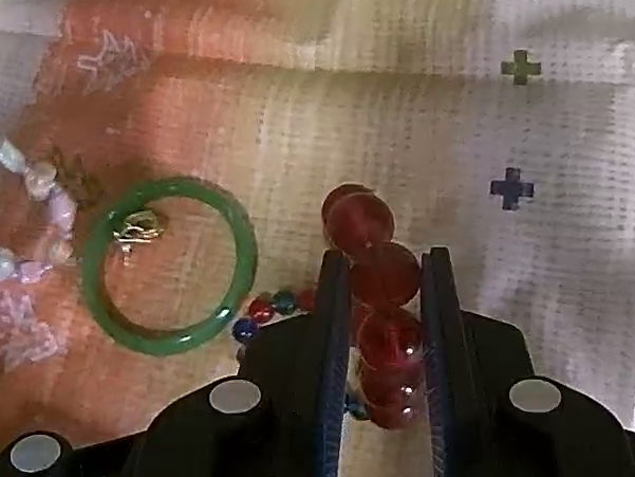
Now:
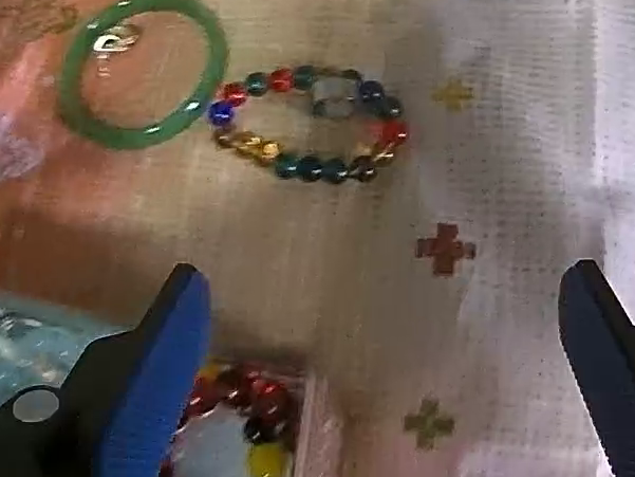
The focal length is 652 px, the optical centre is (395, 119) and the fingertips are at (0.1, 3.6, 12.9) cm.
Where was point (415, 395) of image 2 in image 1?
out of view
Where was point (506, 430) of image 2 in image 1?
out of view
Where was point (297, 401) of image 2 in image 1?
out of view
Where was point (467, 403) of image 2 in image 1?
out of view
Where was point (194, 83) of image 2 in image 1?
[221, 290]
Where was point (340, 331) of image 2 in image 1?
out of view
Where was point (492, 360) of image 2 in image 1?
out of view
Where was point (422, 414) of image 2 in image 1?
out of view
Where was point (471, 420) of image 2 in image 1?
out of view
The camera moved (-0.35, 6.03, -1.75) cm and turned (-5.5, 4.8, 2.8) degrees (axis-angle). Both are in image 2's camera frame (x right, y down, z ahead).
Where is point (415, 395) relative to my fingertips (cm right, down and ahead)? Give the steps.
Same point in image 1: out of view, so can't triangulate
Estimated depth ~ 18.9 cm
Right of the camera ~ 0.6 cm
Down from the camera ~ 8.5 cm
From the fingertips = (right, down, depth) - fingertips = (0.6, 8.5, 18.9) - (0.1, 3.6, 12.9) = (0.5, 4.9, 6.0) cm
Is that point where the fingertips would close? no
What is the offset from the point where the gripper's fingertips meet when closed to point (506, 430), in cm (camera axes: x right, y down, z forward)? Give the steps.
Same point in image 1: out of view, so can't triangulate
Estimated depth ~ 17.9 cm
Right of the camera ~ 3.4 cm
Down from the camera ~ 9.4 cm
From the fingertips = (right, down, depth) - fingertips = (3.4, 9.4, 17.9) - (0.1, 3.6, 12.9) = (3.3, 5.8, 5.0) cm
Is that point where the fingertips would close? no
